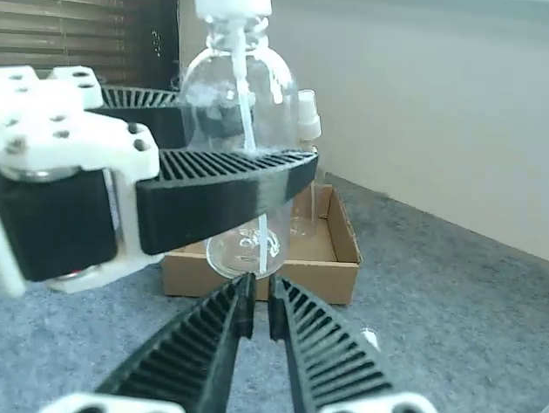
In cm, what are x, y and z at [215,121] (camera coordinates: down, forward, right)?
(-2.8, 13.2, -2.0)

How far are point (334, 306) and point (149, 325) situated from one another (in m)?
0.144

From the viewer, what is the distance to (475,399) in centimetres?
25.5

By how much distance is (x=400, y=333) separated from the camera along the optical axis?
0.994ft

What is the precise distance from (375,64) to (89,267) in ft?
1.511

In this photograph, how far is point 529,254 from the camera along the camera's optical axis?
42.0 centimetres

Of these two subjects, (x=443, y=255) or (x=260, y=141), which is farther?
(x=443, y=255)

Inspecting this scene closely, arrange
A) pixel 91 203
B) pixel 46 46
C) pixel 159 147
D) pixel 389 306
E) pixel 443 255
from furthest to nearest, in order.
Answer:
pixel 46 46 > pixel 443 255 > pixel 389 306 > pixel 159 147 > pixel 91 203

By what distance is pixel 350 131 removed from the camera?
0.536m

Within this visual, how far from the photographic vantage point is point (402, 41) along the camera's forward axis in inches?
17.87

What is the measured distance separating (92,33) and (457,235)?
63.5 cm

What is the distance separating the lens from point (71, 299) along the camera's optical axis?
30.6 centimetres

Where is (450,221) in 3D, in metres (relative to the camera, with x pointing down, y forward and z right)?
(0.018, 0.474, 0.215)

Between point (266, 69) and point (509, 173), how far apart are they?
388 millimetres

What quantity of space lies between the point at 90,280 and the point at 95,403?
0.042 metres

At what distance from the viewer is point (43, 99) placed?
0.100 metres

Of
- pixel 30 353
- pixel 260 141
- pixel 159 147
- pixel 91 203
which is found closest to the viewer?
pixel 91 203

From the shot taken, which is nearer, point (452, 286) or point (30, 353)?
point (30, 353)

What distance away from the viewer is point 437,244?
0.422 metres

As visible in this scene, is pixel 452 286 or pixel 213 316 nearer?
pixel 213 316

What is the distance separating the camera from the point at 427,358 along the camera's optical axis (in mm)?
283

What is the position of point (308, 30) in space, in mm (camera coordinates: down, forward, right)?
(-240, 536, 47)
